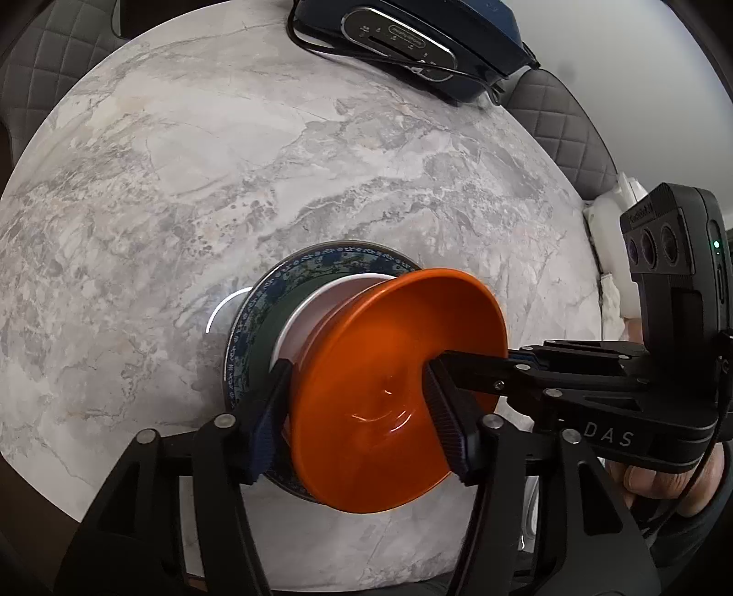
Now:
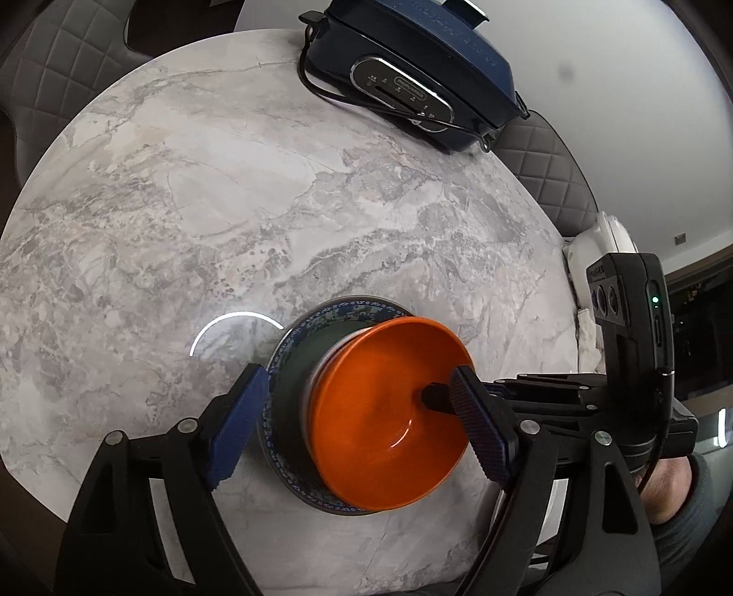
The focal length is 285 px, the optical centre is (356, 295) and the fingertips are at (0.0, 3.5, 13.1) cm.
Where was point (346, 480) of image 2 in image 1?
[332, 474]
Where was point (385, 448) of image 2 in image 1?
[385, 432]
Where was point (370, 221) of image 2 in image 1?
[369, 169]
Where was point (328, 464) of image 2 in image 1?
[310, 456]
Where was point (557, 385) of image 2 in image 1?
[593, 354]
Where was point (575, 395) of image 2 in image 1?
[616, 365]
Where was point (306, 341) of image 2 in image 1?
[286, 297]
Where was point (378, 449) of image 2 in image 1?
[376, 435]
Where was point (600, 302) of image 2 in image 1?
[646, 251]
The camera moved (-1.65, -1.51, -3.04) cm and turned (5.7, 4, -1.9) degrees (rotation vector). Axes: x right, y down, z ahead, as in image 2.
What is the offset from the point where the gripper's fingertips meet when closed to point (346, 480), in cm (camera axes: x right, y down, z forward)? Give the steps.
Same point in image 1: (332, 474)
Lens distortion: significant, but it mostly cancels in the depth
Corrected for the turn = (332, 474) rotated by (-5.7, -4, 1.9) degrees = (302, 517)
Shift in x = 302 − 346 = -44 px
Pixels from centre = 302 − 356 = -54 px
Depth = (focal length × move right − pixels from centre × move ahead) / shift = (285 × (-1.65) − (-54) × (-3.04)) / (-44) = (-470.25 − 164.16) / (-44) = -634.41 / (-44) = 14.4 cm
Right of the camera ≈ -0.6 cm
Down from the camera ≈ 11.1 cm
From the fingertips = (right, down, depth) − fingertips = (-0.6, 11.1, 14.4) − (0.0, 3.5, 13.1) = (-0.6, 7.6, 1.3) cm
Between the fingers? no
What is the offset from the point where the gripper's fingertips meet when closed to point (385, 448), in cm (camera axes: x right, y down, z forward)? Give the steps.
Same point in image 1: (385, 432)
Lens distortion: too large to triangulate
Depth by eye ≈ 17.2 cm
Right of the camera ≈ 2.0 cm
Down from the camera ≈ 10.3 cm
From the fingertips = (right, down, depth) − fingertips = (2.0, 10.3, 17.2) − (0.0, 3.5, 13.1) = (2.0, 6.8, 4.1) cm
Between the fingers? no
